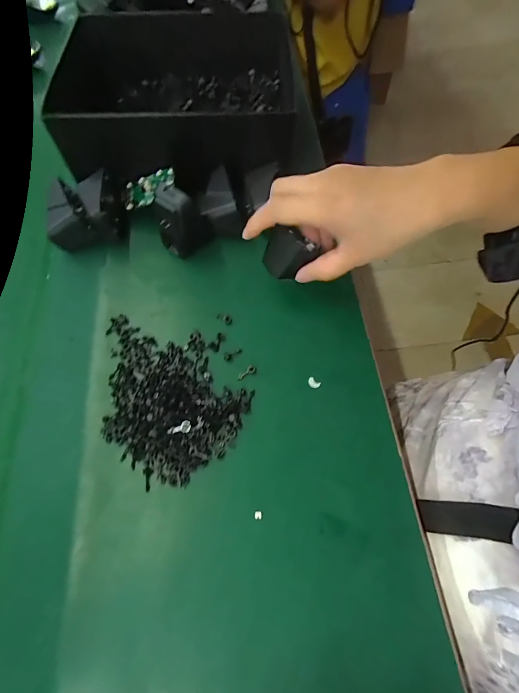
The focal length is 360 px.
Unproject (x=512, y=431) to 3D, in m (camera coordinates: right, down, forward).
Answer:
(0.192, 0.064, 0.269)

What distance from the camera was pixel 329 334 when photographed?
32.7cm

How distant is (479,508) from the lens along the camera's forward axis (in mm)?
251

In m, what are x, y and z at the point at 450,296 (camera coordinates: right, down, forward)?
(0.571, -0.148, 1.058)

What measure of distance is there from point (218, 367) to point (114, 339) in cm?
9.6

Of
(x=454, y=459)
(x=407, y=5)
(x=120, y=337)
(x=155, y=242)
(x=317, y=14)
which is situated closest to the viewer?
(x=454, y=459)

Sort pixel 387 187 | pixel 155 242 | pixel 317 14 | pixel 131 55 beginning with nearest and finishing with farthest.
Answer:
pixel 387 187
pixel 155 242
pixel 131 55
pixel 317 14

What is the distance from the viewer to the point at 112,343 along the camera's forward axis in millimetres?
314

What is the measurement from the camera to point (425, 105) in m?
1.64

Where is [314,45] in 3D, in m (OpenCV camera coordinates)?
(0.119, -0.648, 0.765)

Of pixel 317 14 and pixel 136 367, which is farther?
pixel 317 14

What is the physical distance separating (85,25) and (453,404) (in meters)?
0.55

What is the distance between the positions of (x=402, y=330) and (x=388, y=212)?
0.94m

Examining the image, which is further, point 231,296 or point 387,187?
point 231,296

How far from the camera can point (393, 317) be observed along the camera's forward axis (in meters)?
1.11

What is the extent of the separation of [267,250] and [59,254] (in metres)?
0.21

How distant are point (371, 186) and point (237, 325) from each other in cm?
15.7

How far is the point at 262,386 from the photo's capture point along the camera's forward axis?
31.2cm

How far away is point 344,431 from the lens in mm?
312

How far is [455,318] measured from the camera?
107.7cm

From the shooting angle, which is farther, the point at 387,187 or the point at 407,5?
the point at 407,5

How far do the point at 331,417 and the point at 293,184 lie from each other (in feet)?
0.64

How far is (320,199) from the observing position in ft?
0.82
